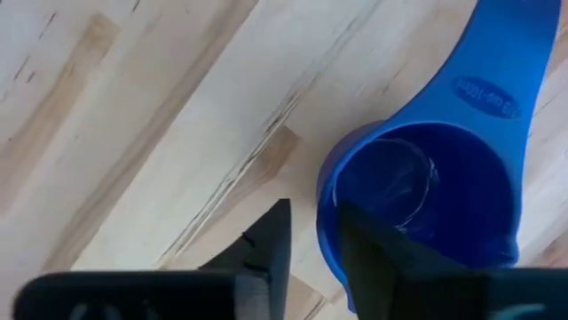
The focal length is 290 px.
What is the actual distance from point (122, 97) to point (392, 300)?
15.0 centimetres

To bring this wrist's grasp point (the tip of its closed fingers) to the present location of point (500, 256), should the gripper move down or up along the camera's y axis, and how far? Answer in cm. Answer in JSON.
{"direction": "down", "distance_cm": 1.7}

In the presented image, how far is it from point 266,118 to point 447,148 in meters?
0.084

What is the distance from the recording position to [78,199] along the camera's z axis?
0.156 m

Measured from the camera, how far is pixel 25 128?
0.148 m

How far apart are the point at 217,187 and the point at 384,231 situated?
0.101 meters

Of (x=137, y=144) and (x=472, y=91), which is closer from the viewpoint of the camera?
(x=472, y=91)

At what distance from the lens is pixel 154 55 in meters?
0.141

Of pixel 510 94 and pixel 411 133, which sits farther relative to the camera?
pixel 411 133

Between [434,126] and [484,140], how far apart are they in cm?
1.7

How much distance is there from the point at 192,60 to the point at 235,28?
27 mm

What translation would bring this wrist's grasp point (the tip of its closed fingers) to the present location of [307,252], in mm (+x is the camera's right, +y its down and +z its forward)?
(-1, 32, 53)

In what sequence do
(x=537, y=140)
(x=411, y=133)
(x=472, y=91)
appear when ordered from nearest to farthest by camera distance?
(x=472, y=91), (x=411, y=133), (x=537, y=140)

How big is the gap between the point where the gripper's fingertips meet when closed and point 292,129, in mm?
54

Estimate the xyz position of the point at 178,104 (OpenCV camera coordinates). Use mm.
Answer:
(-57, -29, 146)

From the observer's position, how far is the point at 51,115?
14.7 cm

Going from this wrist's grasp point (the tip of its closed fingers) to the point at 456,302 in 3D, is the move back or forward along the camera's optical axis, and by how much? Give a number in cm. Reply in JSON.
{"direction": "back", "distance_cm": 6.7}

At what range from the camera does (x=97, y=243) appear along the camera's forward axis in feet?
0.528

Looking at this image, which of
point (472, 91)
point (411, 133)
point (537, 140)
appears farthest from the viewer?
point (537, 140)

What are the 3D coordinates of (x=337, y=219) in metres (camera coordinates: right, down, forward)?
(0.017, 0.020, 0.102)

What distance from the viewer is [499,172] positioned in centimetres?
10.6

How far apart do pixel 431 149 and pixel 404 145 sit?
12 millimetres

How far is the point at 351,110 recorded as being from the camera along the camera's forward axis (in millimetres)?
147

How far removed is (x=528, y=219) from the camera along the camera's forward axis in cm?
15.8

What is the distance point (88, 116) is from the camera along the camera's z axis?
147 millimetres

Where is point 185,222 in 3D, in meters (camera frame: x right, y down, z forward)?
(-0.058, 0.034, 0.158)

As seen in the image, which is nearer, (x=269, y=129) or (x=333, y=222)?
(x=333, y=222)
